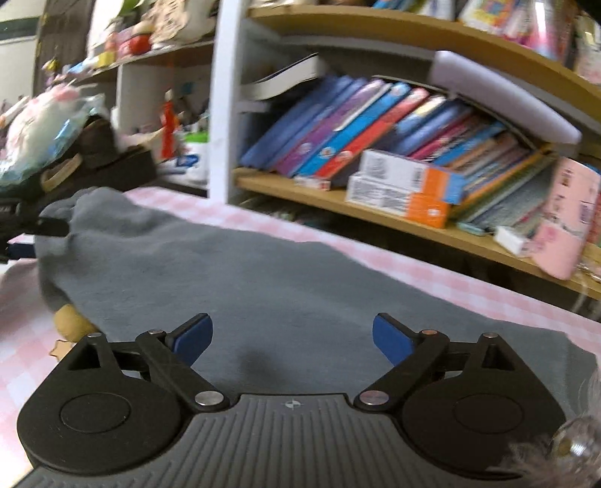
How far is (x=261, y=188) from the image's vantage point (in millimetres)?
436

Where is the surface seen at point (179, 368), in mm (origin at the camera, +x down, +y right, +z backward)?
(32, -30, -68)

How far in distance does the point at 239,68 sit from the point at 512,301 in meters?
0.508

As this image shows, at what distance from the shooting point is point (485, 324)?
0.629 feet

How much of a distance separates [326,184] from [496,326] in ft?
1.035

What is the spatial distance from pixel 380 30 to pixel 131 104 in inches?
25.20

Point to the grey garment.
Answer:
(282, 285)

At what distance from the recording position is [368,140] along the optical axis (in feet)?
1.303

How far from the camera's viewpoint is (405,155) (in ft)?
1.252

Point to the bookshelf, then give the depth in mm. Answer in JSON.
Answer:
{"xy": [376, 214], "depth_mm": 372}

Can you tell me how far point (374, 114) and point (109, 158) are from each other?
19.00 inches

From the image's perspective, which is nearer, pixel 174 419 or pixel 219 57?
pixel 174 419

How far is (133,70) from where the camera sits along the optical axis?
55.0 cm

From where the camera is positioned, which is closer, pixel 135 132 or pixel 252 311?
pixel 252 311

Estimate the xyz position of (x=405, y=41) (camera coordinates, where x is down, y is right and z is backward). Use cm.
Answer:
(-32.5, 18.0, -32.0)

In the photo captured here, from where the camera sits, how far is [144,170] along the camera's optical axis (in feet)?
1.715

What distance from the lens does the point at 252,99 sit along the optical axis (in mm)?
401

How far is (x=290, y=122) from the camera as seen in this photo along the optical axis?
0.443 metres

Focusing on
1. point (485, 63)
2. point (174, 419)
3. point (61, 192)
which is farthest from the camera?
point (61, 192)
